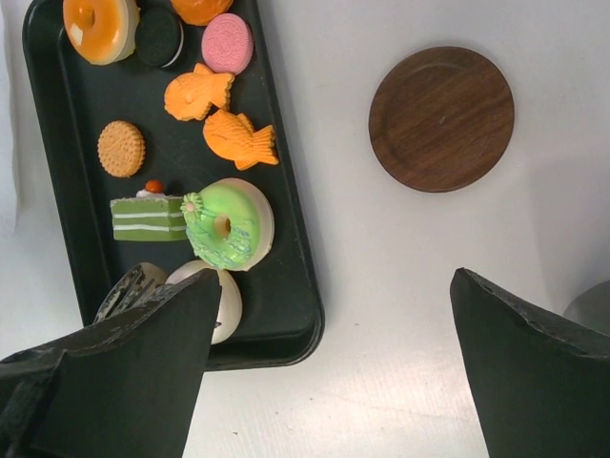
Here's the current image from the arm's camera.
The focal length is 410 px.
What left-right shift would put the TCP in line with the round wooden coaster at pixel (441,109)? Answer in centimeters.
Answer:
6.5 centimeters right
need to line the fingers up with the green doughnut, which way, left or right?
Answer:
left
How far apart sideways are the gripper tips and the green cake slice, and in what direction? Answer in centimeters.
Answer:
14.8 centimeters left
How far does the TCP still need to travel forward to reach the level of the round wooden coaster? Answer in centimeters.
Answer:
13.5 centimeters
